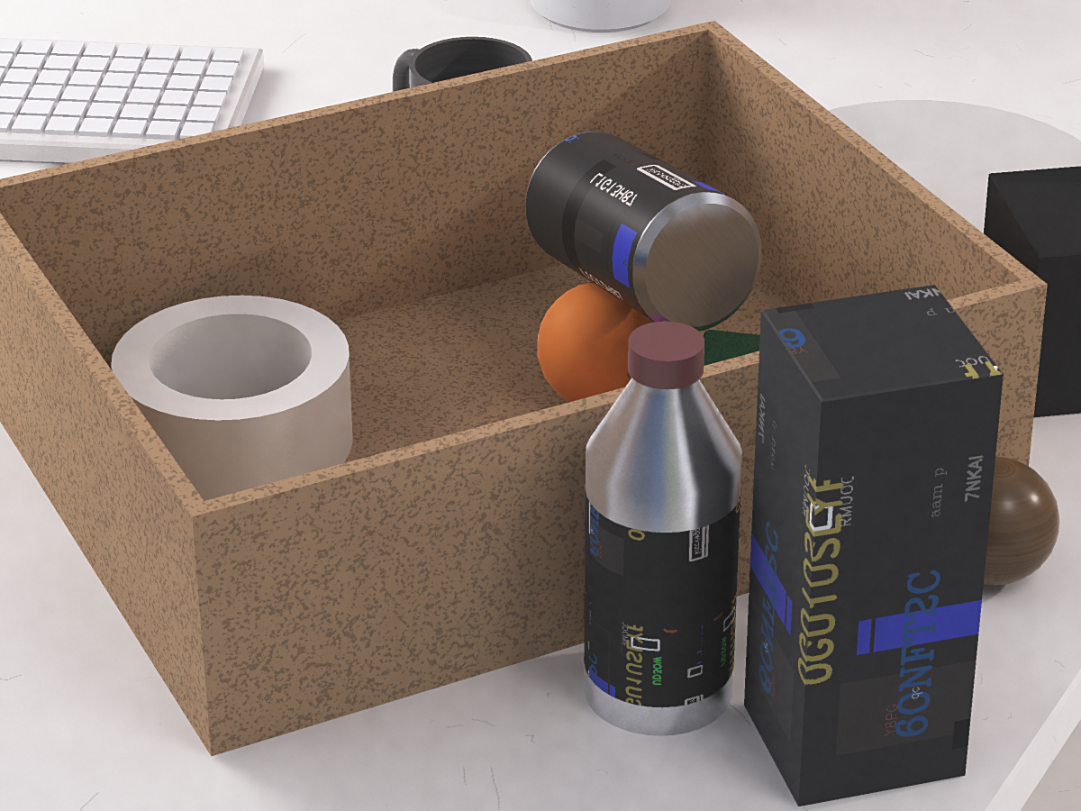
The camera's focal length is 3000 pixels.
Let me know whether the bottle @ [661, 543] is farther from the camera than 0.6m.
A. Yes
B. No
Answer: A
is the can @ [643, 230] nearer to camera compared to the box @ [868, 540]
A. No
B. Yes
Answer: A
Now find how far the bottle @ [661, 543] is from the box @ [868, 540].
A. 0.09m
B. 0.13m
Answer: A
how much further is the surface at [380, 168] than the surface at [502, 494] from the cam
A. 0.25m
B. 0.50m
C. 0.06m
D. 0.13m
Answer: A
Would the surface at [321, 388] be more than 3m from the camera in this shot?
A. Yes
B. No
Answer: B
